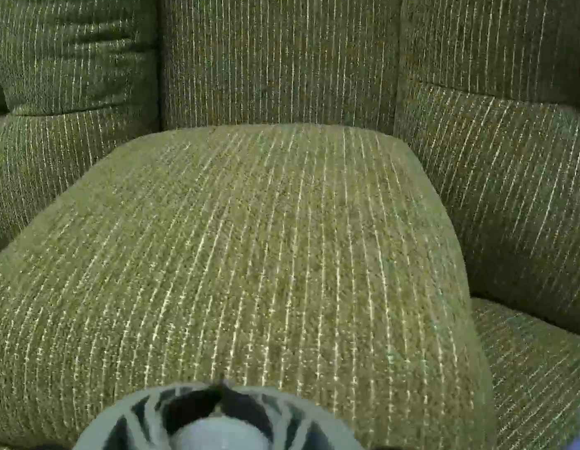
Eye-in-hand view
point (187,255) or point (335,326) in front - point (335,326)
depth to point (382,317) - 19 centimetres
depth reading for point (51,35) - 40 centimetres
